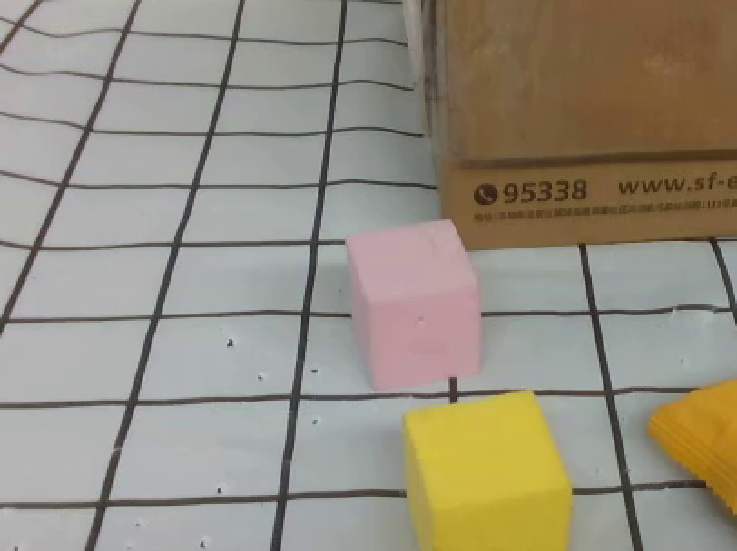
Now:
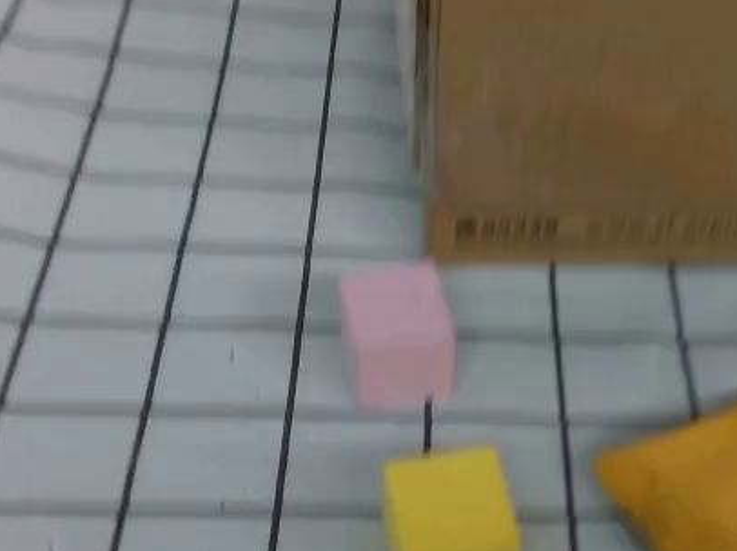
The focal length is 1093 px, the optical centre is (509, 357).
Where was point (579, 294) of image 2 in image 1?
[615, 269]
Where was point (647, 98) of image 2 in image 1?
[677, 19]
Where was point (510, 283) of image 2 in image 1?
[538, 262]
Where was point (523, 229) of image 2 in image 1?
[549, 193]
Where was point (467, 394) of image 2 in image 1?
[497, 367]
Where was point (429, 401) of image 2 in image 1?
[454, 377]
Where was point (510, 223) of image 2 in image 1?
[535, 189]
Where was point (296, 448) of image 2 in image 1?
[304, 428]
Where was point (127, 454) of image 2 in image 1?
[111, 443]
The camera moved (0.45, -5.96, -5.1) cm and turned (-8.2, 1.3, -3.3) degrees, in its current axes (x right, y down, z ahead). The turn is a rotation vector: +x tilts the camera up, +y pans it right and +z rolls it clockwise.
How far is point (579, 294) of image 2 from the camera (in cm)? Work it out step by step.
Same point in image 1: (615, 269)
Lens distortion: small
Without the rotation = (615, 269) rotated by (8.2, -1.3, 3.3) degrees = (602, 115)
Parallax in y = 115 - 294 = -179 px
Pixels from centre = 115 - 357 = -242 px
Depth = (focal length * move down - pixels from centre * move ahead) / parallax = (1093 * (-5.96) - (-242) * (-5.1)) / (-179) = (-6514.28 - 1234.2) / (-179) = -7748.48 / (-179) = 43.3 cm
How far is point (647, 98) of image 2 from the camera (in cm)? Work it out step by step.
Same point in image 1: (677, 19)
Lens distortion: small
Without the rotation = (677, 19) rotated by (8.2, -1.3, 3.3) degrees = (685, -150)
Parallax in y = -150 - 98 = -248 px
Pixels from centre = -150 - 357 = -507 px
Depth = (focal length * move down - pixels from centre * move ahead) / parallax = (1093 * (-5.96) - (-507) * (-5.1)) / (-248) = (-6514.28 - 2585.7) / (-248) = -9099.98 / (-248) = 36.7 cm
